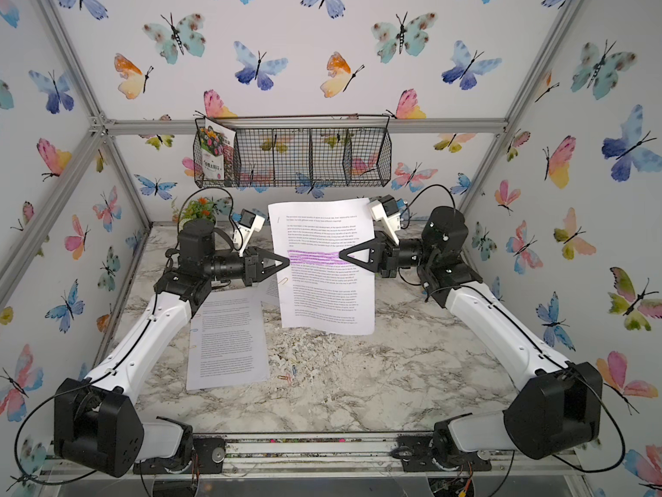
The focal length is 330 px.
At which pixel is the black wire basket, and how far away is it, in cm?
(265, 151), 99.4 cm
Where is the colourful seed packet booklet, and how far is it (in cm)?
(213, 147), 91.6 cm
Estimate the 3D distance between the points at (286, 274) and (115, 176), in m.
0.724
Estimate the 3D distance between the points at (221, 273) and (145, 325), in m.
0.184
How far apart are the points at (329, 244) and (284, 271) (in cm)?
11.7
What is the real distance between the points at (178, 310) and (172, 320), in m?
0.020
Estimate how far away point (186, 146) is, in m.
0.896
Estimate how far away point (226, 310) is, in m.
1.000
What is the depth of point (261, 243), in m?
1.176
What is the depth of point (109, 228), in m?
1.042
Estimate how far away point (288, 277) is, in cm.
71.1
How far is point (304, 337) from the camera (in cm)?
94.4
